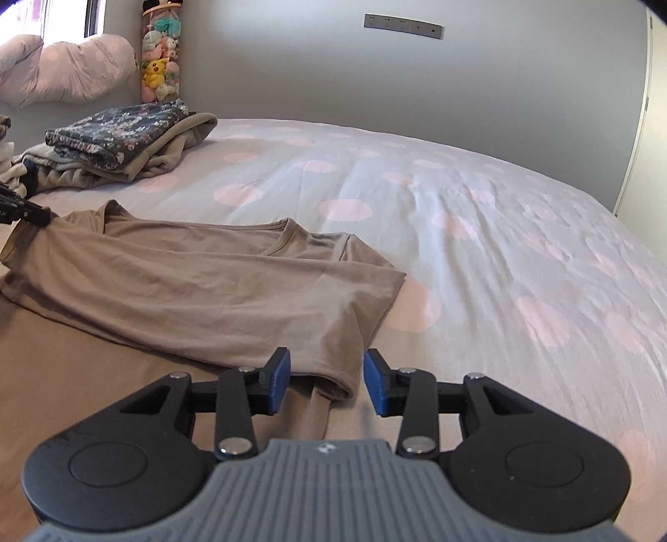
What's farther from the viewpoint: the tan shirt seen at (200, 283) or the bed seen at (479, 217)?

the bed

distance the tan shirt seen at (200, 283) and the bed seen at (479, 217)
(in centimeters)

about 39.6 cm

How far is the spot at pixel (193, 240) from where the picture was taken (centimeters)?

about 30.8 cm

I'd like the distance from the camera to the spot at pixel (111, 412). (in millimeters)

about 59 mm

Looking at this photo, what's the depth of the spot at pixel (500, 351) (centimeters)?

about 22.6 cm

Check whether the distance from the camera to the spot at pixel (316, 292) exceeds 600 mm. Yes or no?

no

